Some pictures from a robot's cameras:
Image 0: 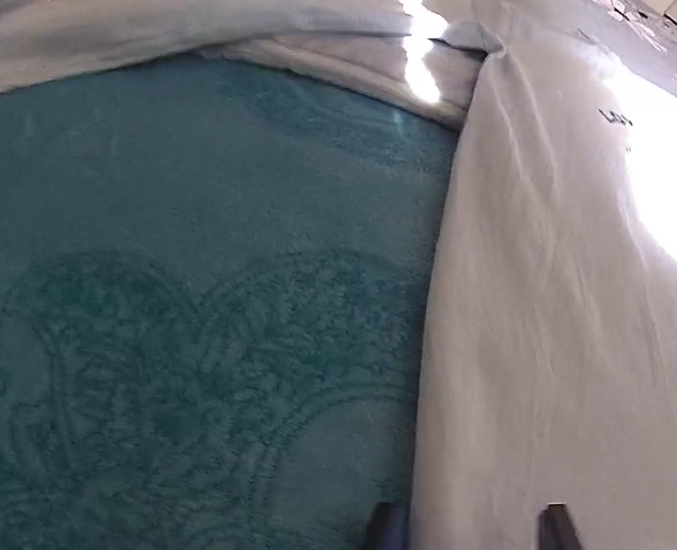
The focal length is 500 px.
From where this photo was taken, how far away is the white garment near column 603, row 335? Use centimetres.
roughly 18.3 cm
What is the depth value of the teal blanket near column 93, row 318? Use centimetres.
roughly 14.8 cm
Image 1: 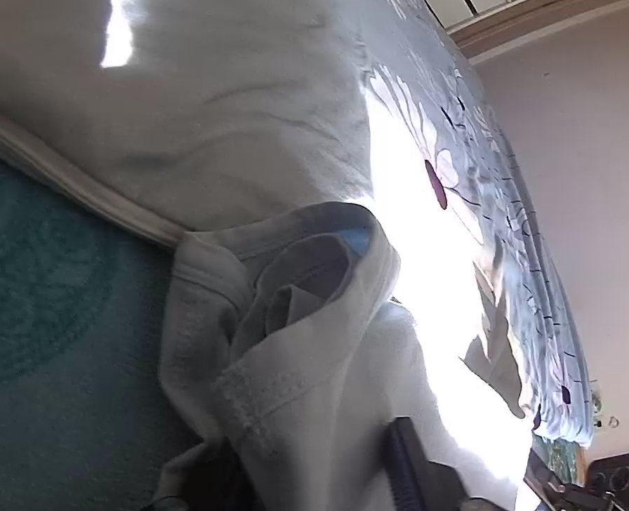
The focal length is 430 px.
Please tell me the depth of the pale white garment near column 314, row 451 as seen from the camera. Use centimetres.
roughly 9.4 cm
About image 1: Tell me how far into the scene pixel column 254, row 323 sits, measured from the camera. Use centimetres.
roughly 12.3 cm
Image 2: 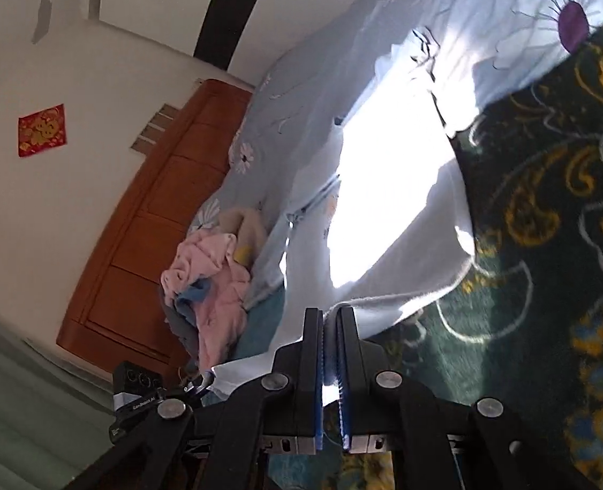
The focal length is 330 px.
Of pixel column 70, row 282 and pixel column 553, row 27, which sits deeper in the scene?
pixel column 70, row 282
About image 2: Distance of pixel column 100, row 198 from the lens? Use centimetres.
roughly 147.7 cm
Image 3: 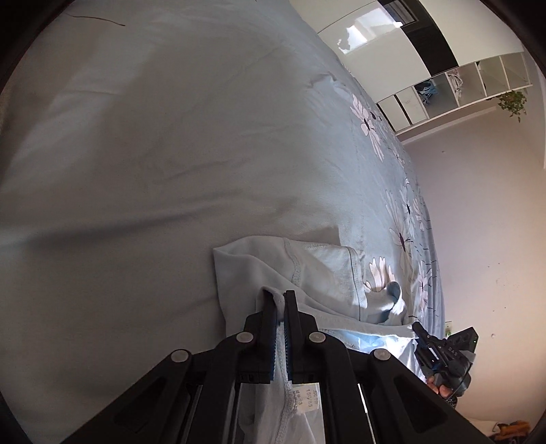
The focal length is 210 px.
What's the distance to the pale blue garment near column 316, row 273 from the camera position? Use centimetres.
roughly 17.5 cm
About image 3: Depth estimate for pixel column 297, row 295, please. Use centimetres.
roughly 15.1 cm
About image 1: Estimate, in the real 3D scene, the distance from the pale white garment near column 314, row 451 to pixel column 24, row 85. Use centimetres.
roughly 11.4 cm
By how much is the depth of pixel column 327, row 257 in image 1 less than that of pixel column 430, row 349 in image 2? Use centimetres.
5.0 cm
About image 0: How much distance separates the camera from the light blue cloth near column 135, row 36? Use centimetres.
roughly 24.4 cm
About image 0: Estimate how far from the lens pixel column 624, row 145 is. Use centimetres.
roughly 28.7 cm
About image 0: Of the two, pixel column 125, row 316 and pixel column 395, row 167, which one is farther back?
pixel column 395, row 167
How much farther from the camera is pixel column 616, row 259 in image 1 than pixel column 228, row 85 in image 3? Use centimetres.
169.5 cm
